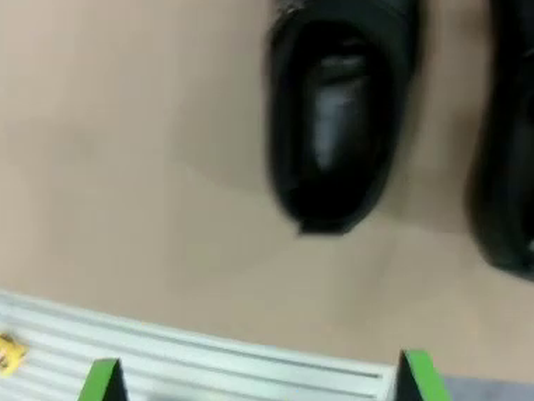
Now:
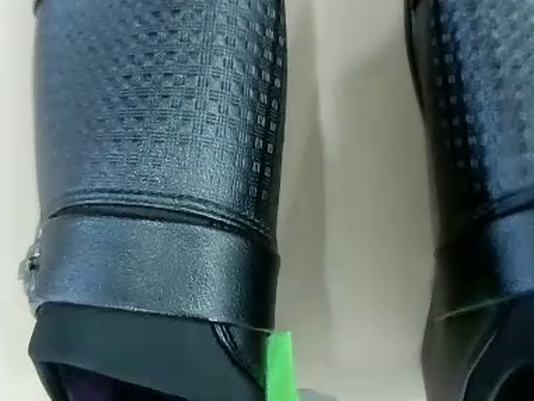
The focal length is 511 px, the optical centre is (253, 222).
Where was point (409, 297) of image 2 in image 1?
[467, 142]
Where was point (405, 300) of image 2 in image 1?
[464, 144]
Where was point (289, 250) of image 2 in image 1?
hidden
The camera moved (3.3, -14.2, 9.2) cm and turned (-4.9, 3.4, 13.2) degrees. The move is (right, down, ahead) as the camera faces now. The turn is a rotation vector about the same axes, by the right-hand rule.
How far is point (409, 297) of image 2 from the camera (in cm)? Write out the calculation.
In image 1: (467, 142)
Lens distortion: too large to triangulate
Depth by eye ≈ 22.2 cm
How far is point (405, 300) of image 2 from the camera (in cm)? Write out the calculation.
In image 1: (464, 144)
Lens distortion: too large to triangulate
Depth by eye ≈ 22.3 cm
